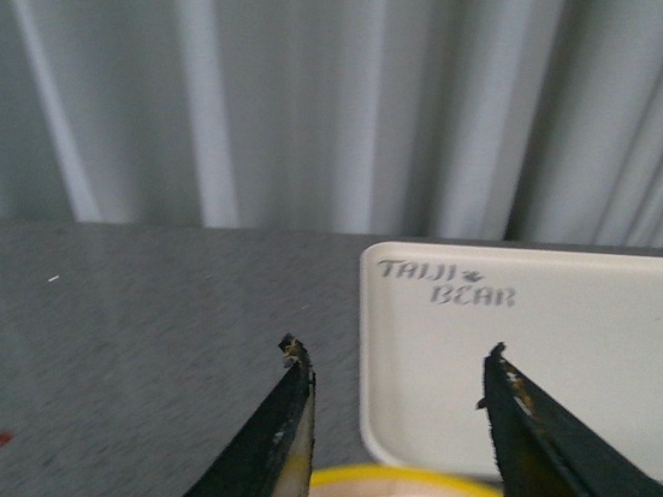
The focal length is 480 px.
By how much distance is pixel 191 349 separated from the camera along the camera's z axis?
38.3cm

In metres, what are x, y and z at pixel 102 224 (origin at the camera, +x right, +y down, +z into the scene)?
(-0.262, -0.027, 0.559)

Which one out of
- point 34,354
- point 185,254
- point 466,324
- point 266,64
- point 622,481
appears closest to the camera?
point 622,481

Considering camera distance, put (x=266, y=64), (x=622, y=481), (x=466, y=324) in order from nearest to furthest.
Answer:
1. (x=622, y=481)
2. (x=466, y=324)
3. (x=266, y=64)

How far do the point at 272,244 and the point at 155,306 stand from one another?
0.498 feet

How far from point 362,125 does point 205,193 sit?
19.1 centimetres

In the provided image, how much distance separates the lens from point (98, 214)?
549mm

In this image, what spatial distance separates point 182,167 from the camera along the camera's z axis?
1.762ft

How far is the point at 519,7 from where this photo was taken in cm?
41.4

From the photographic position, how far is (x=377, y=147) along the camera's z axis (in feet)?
1.595

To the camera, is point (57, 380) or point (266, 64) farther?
point (266, 64)

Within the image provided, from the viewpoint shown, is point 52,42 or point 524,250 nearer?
point 52,42

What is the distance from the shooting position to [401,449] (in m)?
0.301

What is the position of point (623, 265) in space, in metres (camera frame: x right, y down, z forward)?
(0.327, 0.019, 0.523)

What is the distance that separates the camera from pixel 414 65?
454 mm

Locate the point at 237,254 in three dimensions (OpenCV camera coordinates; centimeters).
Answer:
(-10.0, 0.7, 51.8)

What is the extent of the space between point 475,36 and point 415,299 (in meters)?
0.249

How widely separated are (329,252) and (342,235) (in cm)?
4.0

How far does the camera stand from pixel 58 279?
0.462 meters

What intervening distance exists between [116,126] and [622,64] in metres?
0.496

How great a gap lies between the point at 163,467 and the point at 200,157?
32.7cm

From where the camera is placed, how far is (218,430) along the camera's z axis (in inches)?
12.19
